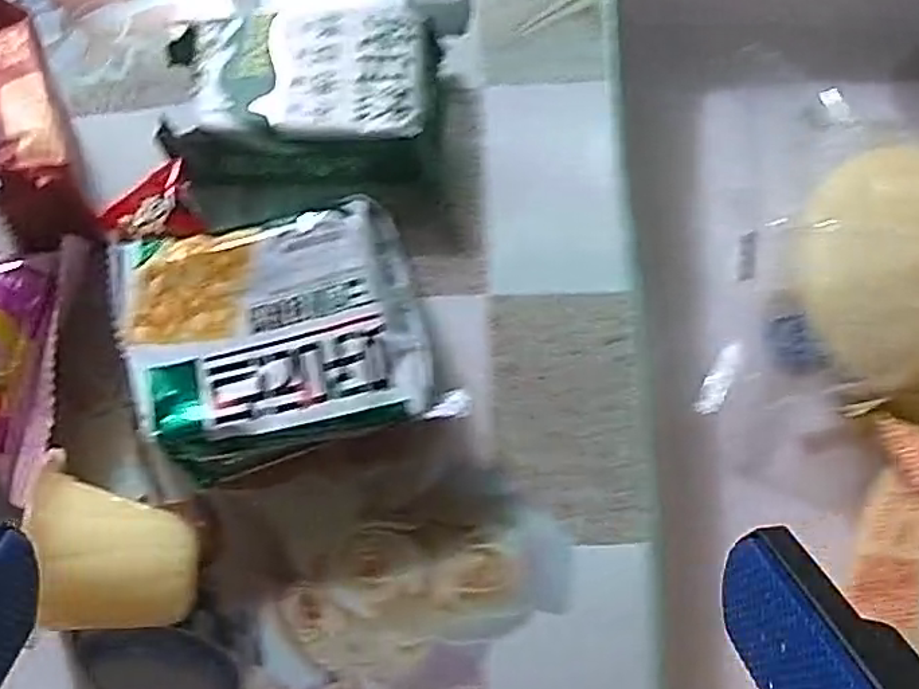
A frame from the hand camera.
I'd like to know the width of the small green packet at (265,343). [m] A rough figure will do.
Something like 0.07m.
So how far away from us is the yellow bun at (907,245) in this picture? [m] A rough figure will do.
About 0.15m.
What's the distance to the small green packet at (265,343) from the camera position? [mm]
That's 176mm.
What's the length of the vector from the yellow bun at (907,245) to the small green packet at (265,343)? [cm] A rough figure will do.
Just about 14cm.
